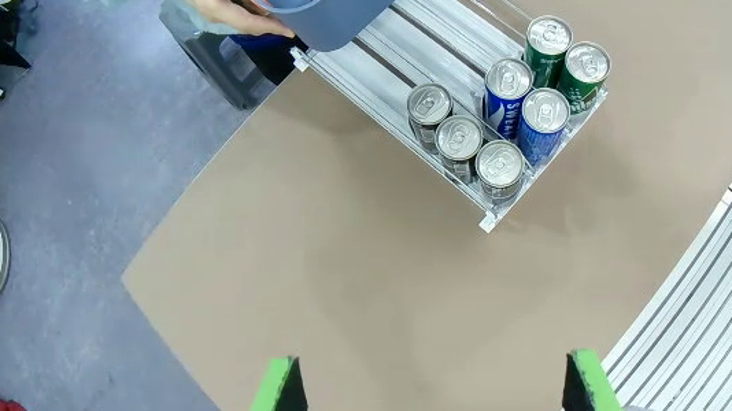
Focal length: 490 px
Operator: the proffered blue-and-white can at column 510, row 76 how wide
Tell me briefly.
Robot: The physical width of the proffered blue-and-white can at column 510, row 76 comes out to 3.8cm.
